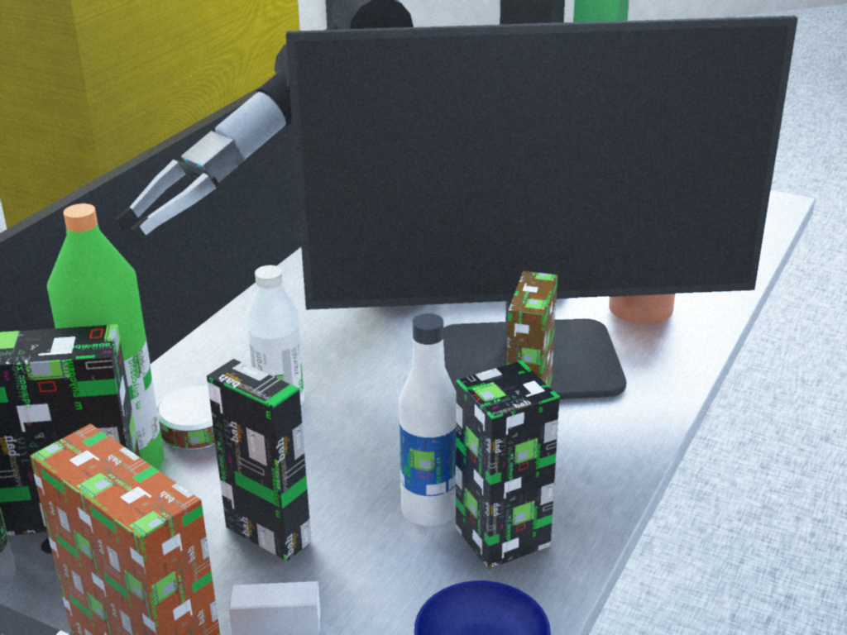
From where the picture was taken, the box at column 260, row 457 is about 1.1 m away.
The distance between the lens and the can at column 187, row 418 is 1.3 m.
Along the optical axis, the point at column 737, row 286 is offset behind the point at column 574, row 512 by 0.2 m.
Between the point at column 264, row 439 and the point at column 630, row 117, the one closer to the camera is the point at column 264, row 439.
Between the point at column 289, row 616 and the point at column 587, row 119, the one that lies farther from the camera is the point at column 587, row 119.
